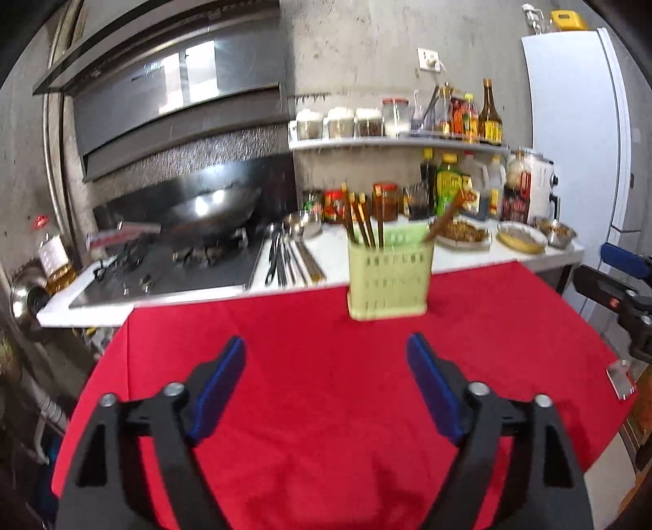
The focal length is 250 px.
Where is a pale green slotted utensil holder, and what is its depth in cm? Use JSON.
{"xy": [390, 278], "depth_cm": 38.3}
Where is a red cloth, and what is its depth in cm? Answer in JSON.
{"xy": [327, 437], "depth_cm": 24.5}
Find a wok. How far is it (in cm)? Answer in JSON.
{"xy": [186, 228], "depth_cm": 50.6}
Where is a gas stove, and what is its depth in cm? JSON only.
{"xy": [170, 273], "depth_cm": 61.6}
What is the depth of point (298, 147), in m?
0.646
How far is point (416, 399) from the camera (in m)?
0.275
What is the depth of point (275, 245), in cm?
72.2
